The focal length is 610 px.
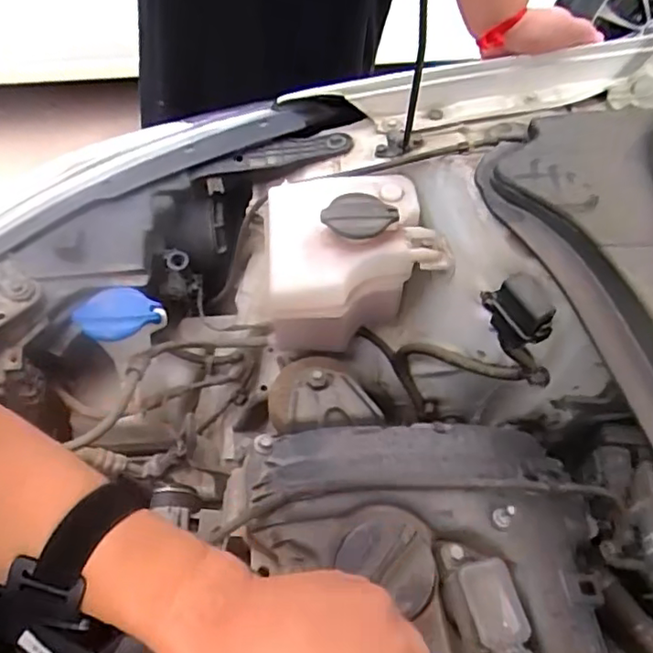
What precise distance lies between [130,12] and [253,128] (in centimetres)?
82.7

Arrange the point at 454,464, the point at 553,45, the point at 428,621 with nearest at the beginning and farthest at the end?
the point at 428,621 < the point at 454,464 < the point at 553,45

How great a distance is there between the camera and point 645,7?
1684mm

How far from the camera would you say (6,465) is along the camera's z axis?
0.975 ft

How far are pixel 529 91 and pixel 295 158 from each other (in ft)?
0.869

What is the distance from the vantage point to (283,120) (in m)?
0.684

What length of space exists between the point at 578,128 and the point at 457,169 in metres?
0.117

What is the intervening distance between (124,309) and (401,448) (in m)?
0.295

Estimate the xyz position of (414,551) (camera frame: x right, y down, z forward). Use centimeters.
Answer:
(5.9, 15.0, 40.7)

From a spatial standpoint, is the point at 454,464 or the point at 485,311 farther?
the point at 485,311

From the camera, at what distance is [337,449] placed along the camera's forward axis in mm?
466

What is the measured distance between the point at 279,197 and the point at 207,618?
1.490ft

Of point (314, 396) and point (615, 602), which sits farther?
point (615, 602)

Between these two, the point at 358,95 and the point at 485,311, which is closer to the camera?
the point at 485,311

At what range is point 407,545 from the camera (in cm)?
40.9

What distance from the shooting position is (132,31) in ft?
4.440

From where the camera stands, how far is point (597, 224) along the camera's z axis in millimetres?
494

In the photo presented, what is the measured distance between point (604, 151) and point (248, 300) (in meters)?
0.411

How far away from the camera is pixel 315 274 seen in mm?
563

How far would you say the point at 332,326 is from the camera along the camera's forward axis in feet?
2.073

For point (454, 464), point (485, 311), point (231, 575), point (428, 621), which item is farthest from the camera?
point (485, 311)

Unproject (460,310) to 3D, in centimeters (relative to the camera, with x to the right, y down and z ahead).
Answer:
(13.1, -1.6, 59.8)

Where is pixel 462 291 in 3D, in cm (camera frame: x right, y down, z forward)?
(13.0, -3.4, 58.6)
